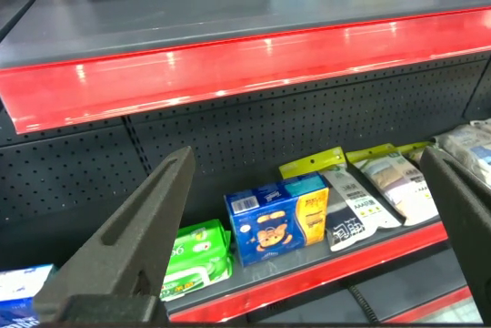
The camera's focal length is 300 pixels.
Operator: Does the blue box at (278, 210) have a width below 10 centimeters?
Robot: No.
Operator: Which direction, right or left, would a robot push the green pack at (201, 259) to get it to the blue box at (278, 210)?
Robot: right
